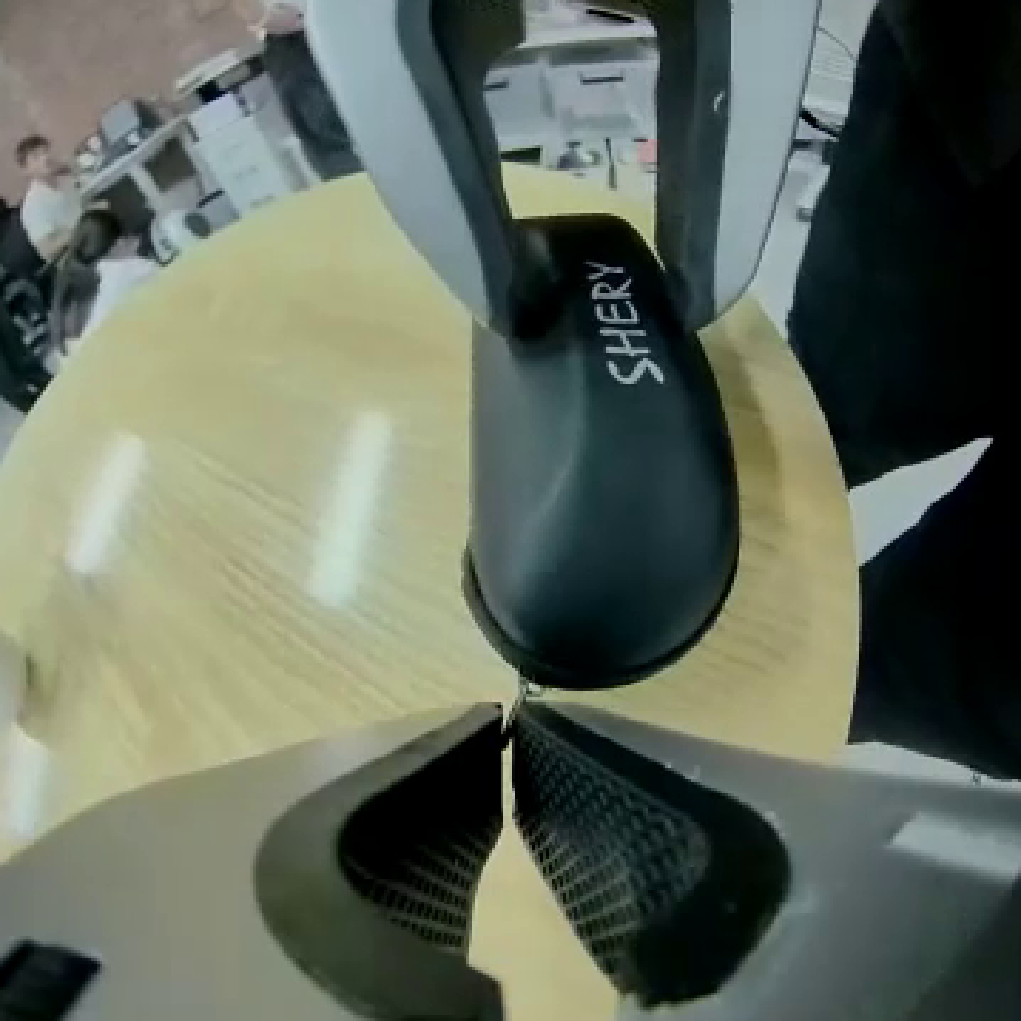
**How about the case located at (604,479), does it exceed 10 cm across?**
no

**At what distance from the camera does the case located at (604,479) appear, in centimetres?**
9.2 cm

